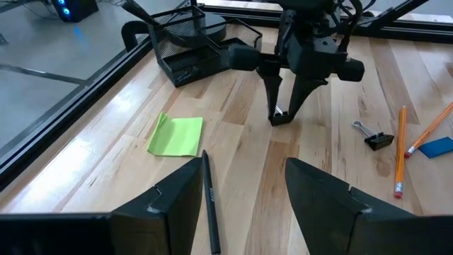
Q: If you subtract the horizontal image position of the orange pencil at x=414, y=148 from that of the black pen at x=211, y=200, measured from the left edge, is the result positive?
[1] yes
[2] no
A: [2]
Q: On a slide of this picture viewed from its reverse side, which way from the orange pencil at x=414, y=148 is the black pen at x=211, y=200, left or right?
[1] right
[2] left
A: [1]
